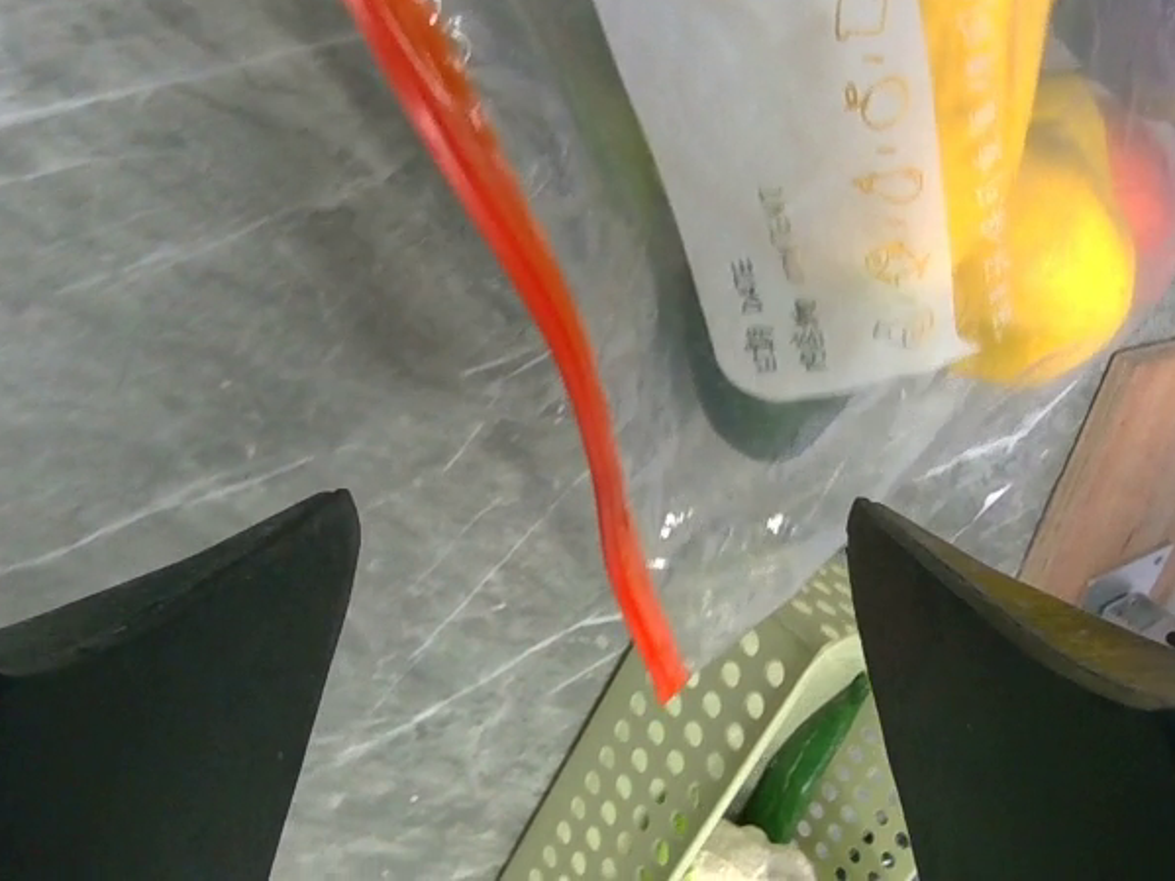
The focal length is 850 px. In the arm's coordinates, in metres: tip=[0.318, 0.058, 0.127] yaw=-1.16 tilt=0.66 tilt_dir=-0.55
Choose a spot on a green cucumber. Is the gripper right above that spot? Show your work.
Green cucumber: pixel (779, 801)
Where the gripper would land: (391, 295)
Offset right in the picture ≈ 0.168 m
Offset up in the picture ≈ -0.332 m
Picture right, in the arm's axes = (cos(yaw), sin(yaw)) = (cos(-1.16), sin(-1.16)) = (0.399, -0.917)
Picture up, in the arm's axes = (-sin(yaw), cos(yaw)) = (0.917, 0.399)
Move = offset right × picture right + offset up × picture up = 0.168 × (0.399, -0.917) + (-0.332) × (0.917, 0.399) = (-0.237, -0.287) m
Target = tip + move = (0.318, 0.058) + (-0.237, -0.287) = (0.081, -0.229) m
Length of the move = √((-0.237)² + (-0.287)²) = 0.372 m
Lined up (within 0.02 m)? 0.372 ≥ 0.02, so no
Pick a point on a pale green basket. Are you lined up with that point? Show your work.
Pale green basket: pixel (664, 764)
Where the gripper would land: (391, 295)
Offset right in the picture ≈ 0.065 m
Offset up in the picture ≈ -0.190 m
Picture right, in the arm's axes = (cos(yaw), sin(yaw)) = (cos(-1.16), sin(-1.16)) = (0.399, -0.917)
Picture up, in the arm's axes = (-sin(yaw), cos(yaw)) = (0.917, 0.399)
Move = offset right × picture right + offset up × picture up = 0.065 × (0.399, -0.917) + (-0.190) × (0.917, 0.399) = (-0.148, -0.135) m
Target = tip + move = (0.318, 0.058) + (-0.148, -0.135) = (0.170, -0.077) m
Length of the move = √((-0.148)² + (-0.135)²) = 0.200 m
Lined up (within 0.02 m)? 0.200 ≥ 0.02, so no
